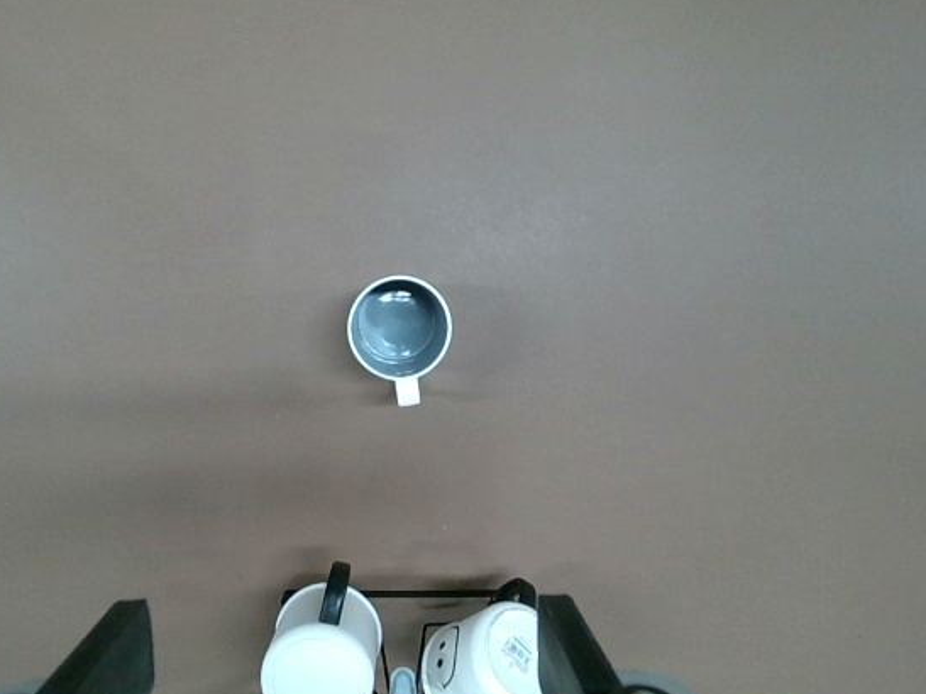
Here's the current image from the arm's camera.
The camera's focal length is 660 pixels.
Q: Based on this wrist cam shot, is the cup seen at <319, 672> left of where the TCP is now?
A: yes
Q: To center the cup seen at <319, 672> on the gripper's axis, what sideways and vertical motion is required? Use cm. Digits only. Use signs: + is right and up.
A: [-3.9, -20.5]
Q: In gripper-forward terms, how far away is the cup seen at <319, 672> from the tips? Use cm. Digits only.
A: 30.5
